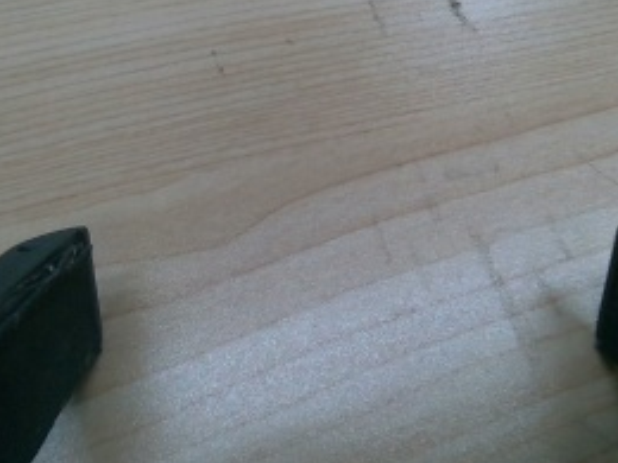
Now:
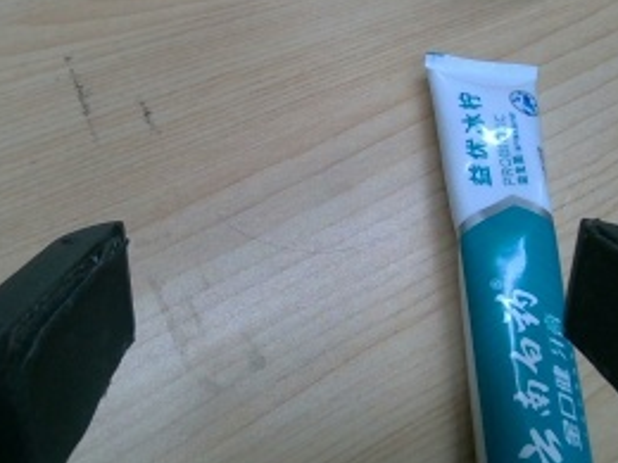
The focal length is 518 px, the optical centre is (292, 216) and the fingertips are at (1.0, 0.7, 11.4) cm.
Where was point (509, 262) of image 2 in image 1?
out of view
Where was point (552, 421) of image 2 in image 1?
out of view
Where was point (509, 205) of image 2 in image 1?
out of view
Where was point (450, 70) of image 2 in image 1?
out of view
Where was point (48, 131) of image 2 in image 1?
[313, 8]
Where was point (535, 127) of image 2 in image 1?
out of view
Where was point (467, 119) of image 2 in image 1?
out of view
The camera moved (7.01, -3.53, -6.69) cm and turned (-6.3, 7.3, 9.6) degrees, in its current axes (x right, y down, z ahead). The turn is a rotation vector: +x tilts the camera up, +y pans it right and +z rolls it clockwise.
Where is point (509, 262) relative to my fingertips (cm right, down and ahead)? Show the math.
Match in image 1: out of view, so can't triangulate
Depth by eye ≈ 16.1 cm
Right of the camera = (x - centre x) · depth / focal length = (509 - 292) · 16.1 / 518 = 6.7 cm
Down from the camera = (y - centre y) · depth / focal length = (262 - 216) · 16.1 / 518 = 1.4 cm
From the fingertips = (right, down, depth) - fingertips = (6.7, 1.4, 16.1) - (1.0, 0.7, 11.4) = (5.7, 0.7, 4.7) cm
Between the fingers? no
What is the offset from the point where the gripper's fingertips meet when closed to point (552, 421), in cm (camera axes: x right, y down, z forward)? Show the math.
Match in image 1: out of view, so can't triangulate
Depth by eye ≈ 14.0 cm
Right of the camera = (x - centre x) · depth / focal length = (552 - 292) · 14.0 / 518 = 7.0 cm
Down from the camera = (y - centre y) · depth / focal length = (421 - 216) · 14.0 / 518 = 5.5 cm
From the fingertips = (right, down, depth) - fingertips = (7.0, 5.5, 14.0) - (1.0, 0.7, 11.4) = (6.0, 4.8, 2.6) cm
Between the fingers? no
